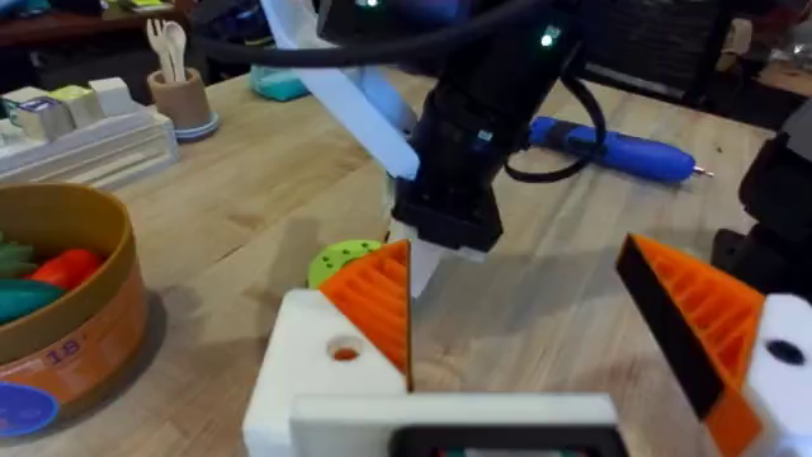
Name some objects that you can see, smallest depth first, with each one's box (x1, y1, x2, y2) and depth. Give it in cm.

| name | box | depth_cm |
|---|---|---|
| round orange container | [0, 184, 147, 437] | 24.7 |
| red toy vegetable | [30, 249, 103, 291] | 29.8 |
| green spotted disc | [308, 240, 382, 288] | 39.2 |
| small box | [16, 96, 75, 142] | 42.6 |
| small box | [49, 85, 104, 128] | 45.7 |
| white tray | [0, 109, 178, 189] | 47.4 |
| small box | [89, 77, 137, 117] | 47.9 |
| wooden fork | [146, 19, 175, 83] | 54.0 |
| brown cup | [147, 67, 212, 129] | 54.1 |
| blue coaster | [175, 112, 218, 141] | 56.5 |
| blue pen | [529, 117, 713, 183] | 57.1 |
| teal plastic packet | [250, 65, 310, 102] | 65.9 |

